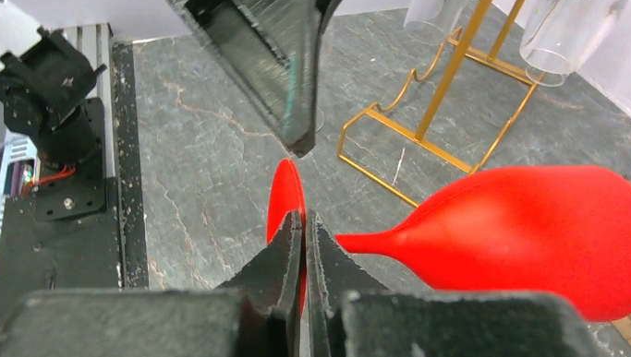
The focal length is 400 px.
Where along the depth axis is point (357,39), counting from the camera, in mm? ~696 mm
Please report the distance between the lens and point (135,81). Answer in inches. ~23.2 in
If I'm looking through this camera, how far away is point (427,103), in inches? ~23.5 in
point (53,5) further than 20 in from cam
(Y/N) Y
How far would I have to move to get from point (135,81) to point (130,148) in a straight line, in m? ~0.138 m
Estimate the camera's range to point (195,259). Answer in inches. ~16.2 in
